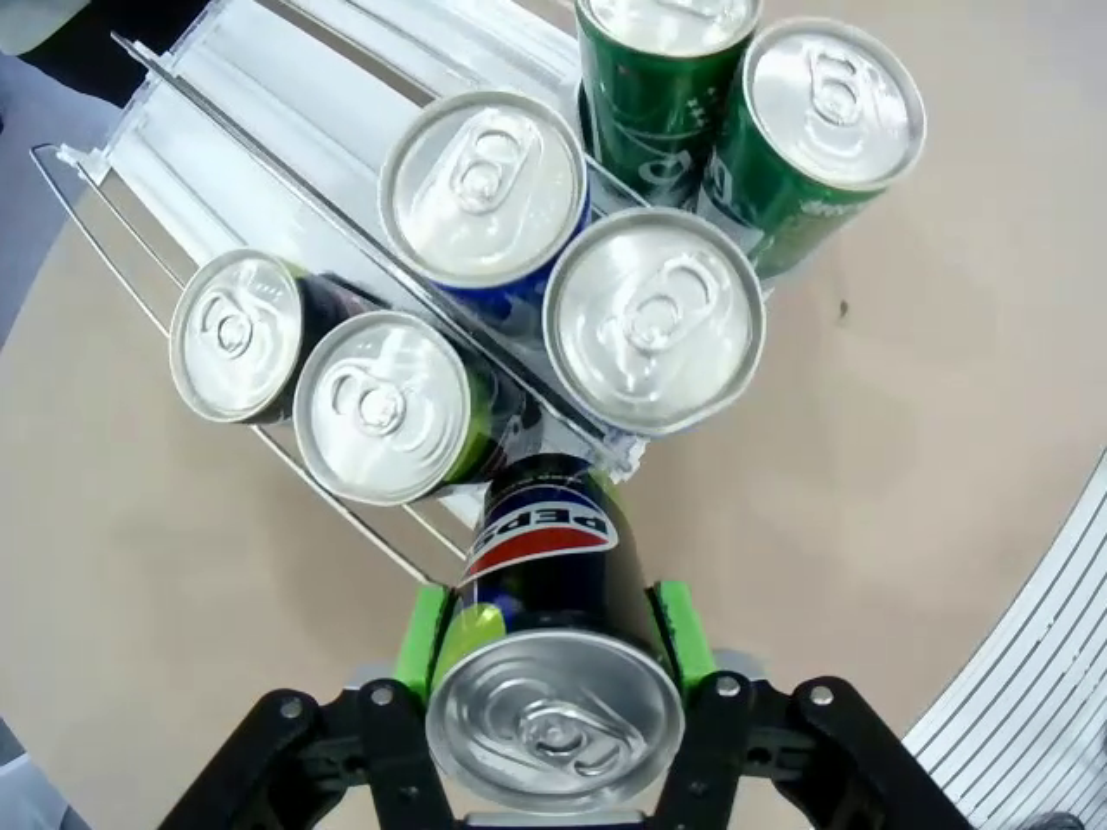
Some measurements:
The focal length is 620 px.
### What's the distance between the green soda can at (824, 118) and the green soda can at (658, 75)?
4.6 cm

